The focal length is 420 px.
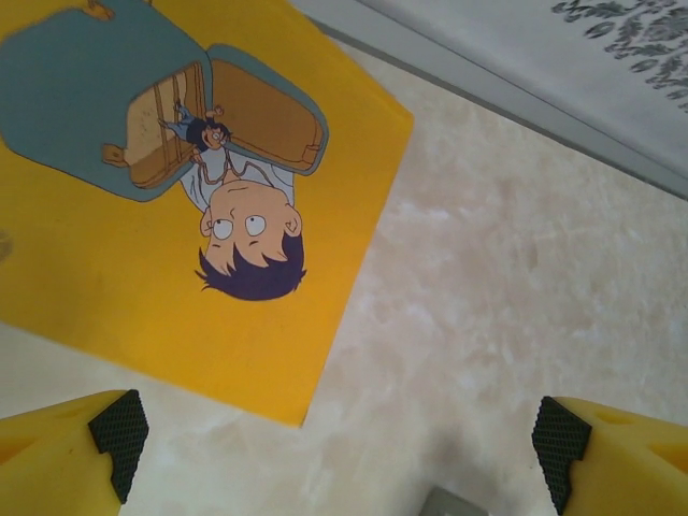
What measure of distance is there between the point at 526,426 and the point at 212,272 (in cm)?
20.9

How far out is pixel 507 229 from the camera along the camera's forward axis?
0.824ft

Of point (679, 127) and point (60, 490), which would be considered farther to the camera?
point (679, 127)

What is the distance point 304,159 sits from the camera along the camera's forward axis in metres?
0.166

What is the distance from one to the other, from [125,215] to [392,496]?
163mm

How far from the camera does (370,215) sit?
0.184 metres

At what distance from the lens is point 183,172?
14.1 cm

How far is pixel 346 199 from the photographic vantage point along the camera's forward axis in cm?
17.7

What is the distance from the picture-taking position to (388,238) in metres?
0.199

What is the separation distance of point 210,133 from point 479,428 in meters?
0.198

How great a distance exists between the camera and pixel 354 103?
0.594ft

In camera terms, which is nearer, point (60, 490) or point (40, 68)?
point (60, 490)

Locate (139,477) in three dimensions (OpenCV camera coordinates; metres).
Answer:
(-0.064, 0.070, 0.135)

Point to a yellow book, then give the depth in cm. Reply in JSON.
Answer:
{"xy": [161, 269], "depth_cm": 13.5}

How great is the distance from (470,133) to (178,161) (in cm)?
16.5

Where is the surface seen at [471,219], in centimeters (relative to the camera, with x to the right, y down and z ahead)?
(7.4, -2.3, 23.3)

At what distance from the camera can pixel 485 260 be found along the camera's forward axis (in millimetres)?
238
